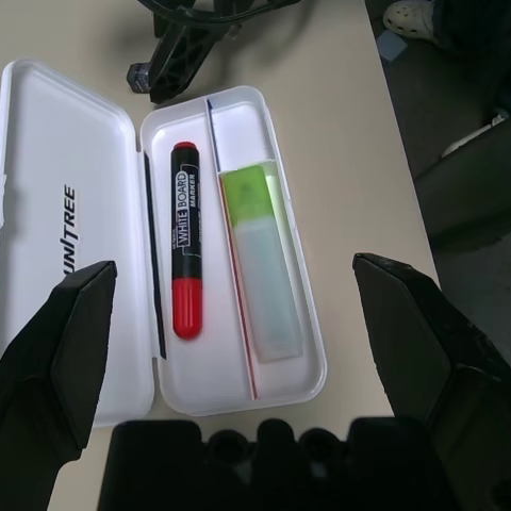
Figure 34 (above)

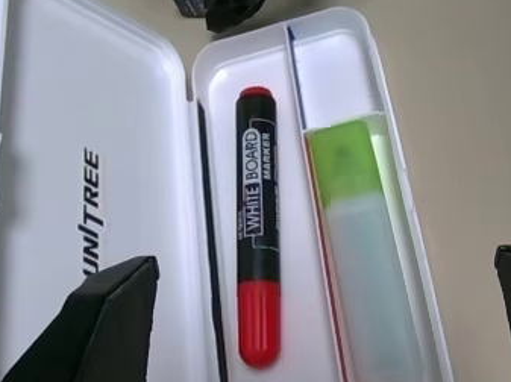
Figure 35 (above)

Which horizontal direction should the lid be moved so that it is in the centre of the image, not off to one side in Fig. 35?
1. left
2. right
2. right
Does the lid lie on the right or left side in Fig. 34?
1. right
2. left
2. left
